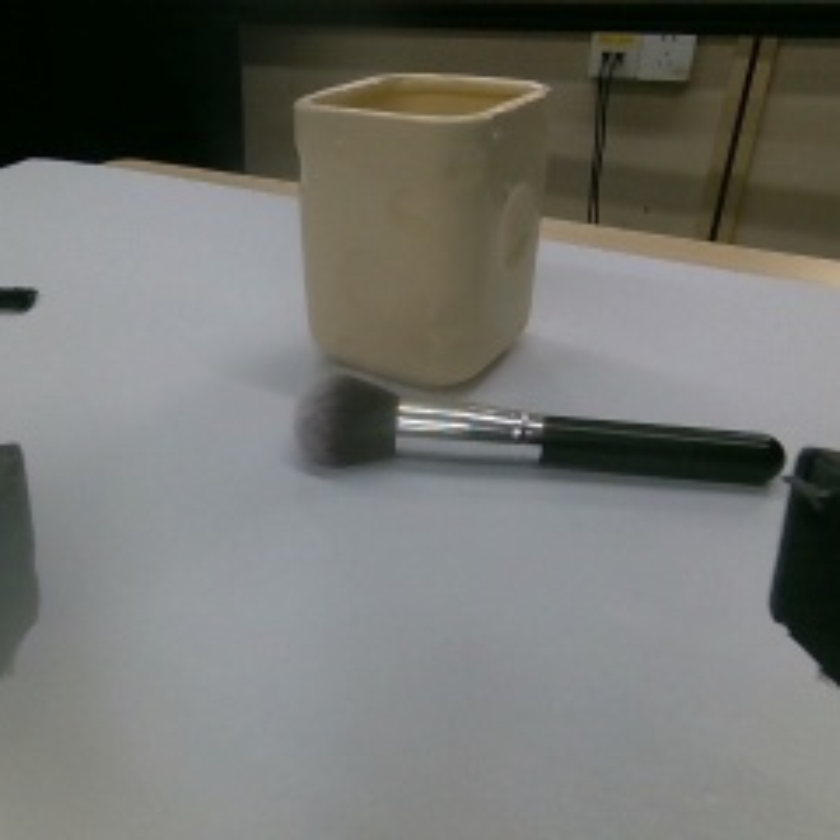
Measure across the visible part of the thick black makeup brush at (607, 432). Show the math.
Physical span ≈ 15.9 cm
Endpoints: (299, 420), (774, 439)
Span in pixels = sqrt((774 - 299)^2 + (439 - 420)^2) = 475 px
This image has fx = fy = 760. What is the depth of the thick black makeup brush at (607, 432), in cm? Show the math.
Depth = focal length * physical span / span in pixels = 760 * 15.9 / 475 = 25.4 cm
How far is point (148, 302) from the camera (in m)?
0.404
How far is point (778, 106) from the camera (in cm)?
125.8
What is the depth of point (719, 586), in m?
0.214
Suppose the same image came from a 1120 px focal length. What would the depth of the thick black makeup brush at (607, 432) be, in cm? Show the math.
Depth = focal length * physical span / span in pixels = 1120 * 15.9 / 475 = 37.5 cm
